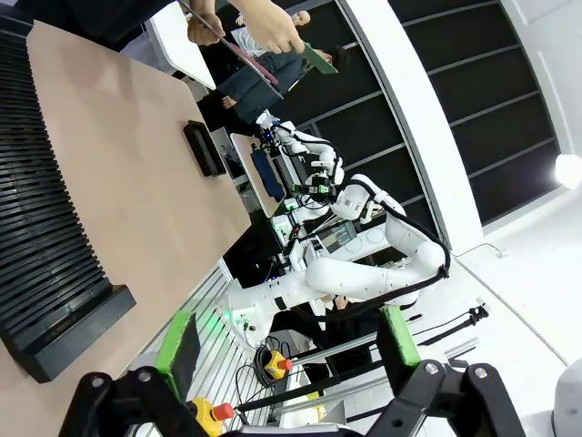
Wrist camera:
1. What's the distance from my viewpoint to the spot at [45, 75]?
38.9 centimeters
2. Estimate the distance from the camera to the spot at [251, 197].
214.8 centimeters
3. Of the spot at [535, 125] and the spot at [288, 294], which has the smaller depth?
The spot at [288, 294]
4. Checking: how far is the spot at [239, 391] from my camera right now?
86.9 centimeters
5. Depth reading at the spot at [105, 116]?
54.1 centimeters
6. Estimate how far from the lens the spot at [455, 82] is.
430.7 centimeters
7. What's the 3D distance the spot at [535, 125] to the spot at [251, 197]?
511.8 centimeters
